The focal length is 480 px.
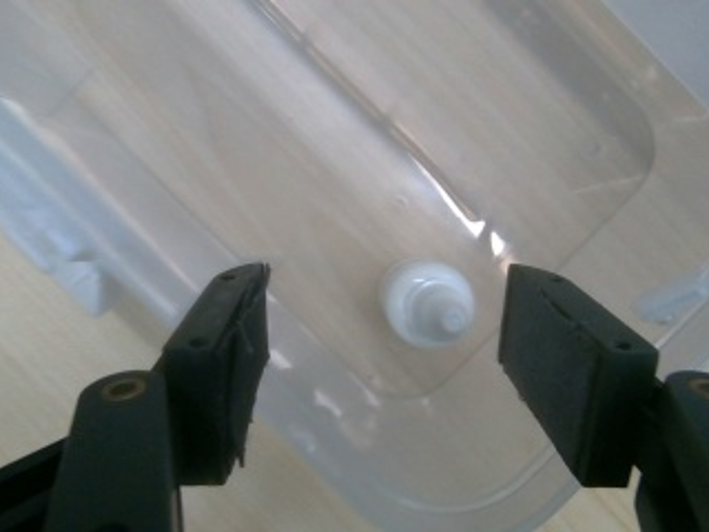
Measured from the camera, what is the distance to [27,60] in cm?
20.9

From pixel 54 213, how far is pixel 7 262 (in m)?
0.128

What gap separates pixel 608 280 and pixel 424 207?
0.303ft

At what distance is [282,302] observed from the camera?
21.9 cm

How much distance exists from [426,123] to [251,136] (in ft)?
0.259

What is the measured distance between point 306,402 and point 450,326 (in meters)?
0.074

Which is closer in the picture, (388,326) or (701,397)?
(701,397)

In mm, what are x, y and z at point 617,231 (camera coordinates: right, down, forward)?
(121, -16, 225)

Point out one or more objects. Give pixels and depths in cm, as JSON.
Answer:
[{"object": "box floor", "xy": [315, 189], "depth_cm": 21.8}]

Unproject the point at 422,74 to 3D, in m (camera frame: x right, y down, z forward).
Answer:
(0.030, -0.086, 0.217)

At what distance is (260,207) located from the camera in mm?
217

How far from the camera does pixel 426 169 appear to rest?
219mm

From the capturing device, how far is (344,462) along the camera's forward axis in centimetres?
22.4

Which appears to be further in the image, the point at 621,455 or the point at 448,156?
the point at 448,156

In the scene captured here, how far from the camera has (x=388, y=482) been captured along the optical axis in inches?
8.88

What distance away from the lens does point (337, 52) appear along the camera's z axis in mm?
215

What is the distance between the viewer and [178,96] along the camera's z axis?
8.38 inches
